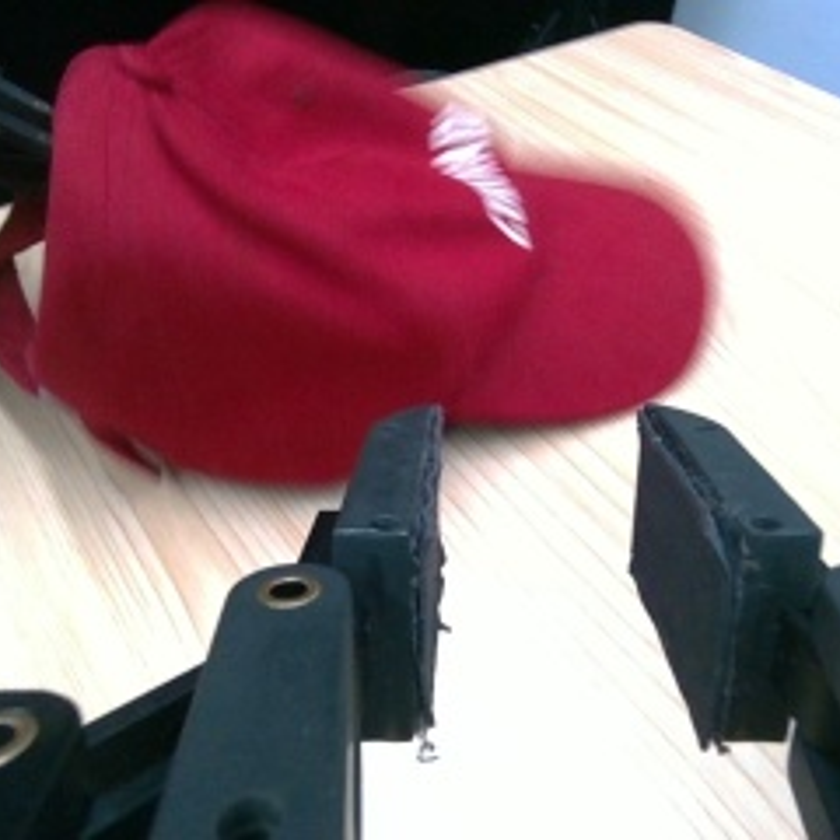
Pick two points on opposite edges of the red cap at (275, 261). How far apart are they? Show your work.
True size: about 19.8 cm
Endpoints: (54, 167), (616, 408)
Size in the image = sqrt((616 - 54)^2 + (408 - 167)^2) = 611 px
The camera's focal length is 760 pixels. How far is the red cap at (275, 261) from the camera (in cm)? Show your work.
Distance from the camera = focal length * true size / size in the image = 760 * 19.8 / 611 = 24.6 cm
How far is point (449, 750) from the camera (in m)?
0.20
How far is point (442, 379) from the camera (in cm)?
24.6
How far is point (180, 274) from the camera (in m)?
0.22
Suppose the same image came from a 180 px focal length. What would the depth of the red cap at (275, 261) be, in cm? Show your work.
Distance from the camera = focal length * true size / size in the image = 180 * 19.8 / 611 = 5.8 cm
